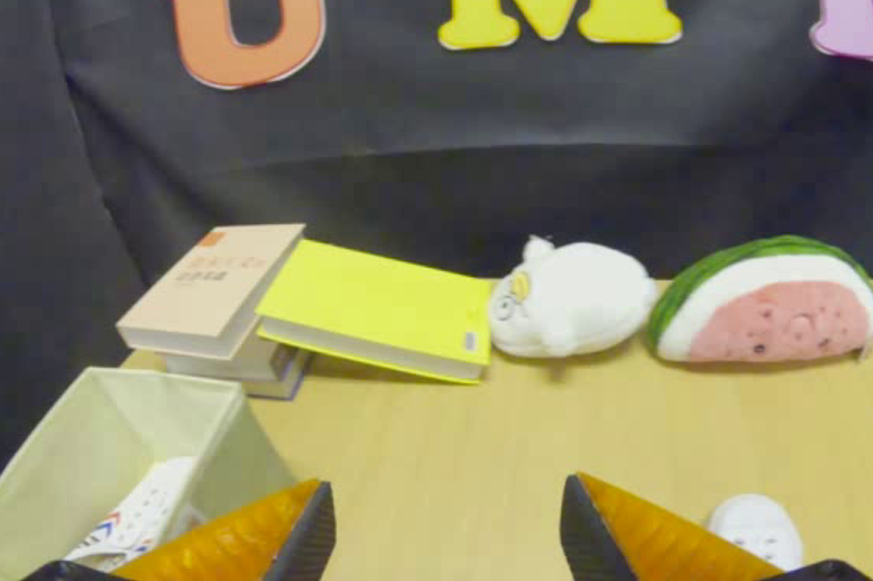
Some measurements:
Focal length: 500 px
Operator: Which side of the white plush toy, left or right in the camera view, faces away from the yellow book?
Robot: right
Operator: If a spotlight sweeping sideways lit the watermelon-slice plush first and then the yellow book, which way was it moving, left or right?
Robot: left
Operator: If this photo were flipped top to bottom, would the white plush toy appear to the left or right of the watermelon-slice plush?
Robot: left
